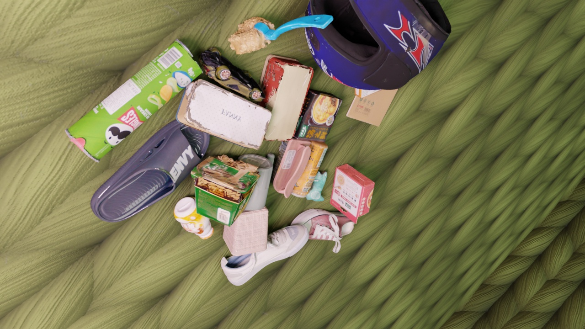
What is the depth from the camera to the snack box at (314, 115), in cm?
97.8
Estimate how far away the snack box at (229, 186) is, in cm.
85.5
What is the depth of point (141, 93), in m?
0.665
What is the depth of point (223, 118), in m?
0.765
